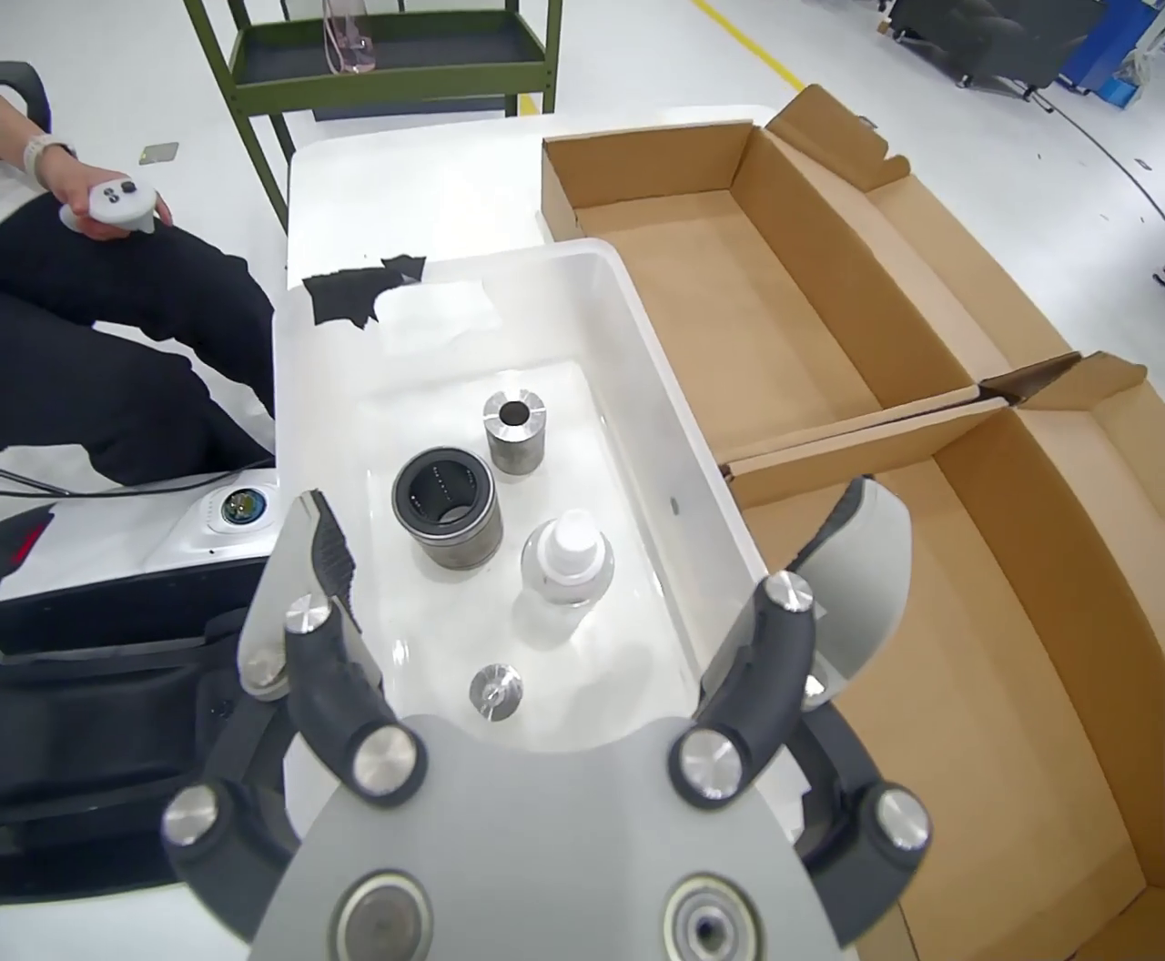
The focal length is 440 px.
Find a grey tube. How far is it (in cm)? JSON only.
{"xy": [516, 434], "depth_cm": 25.4}
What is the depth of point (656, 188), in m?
0.423
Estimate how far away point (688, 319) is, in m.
0.363
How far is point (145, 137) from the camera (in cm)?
133.1
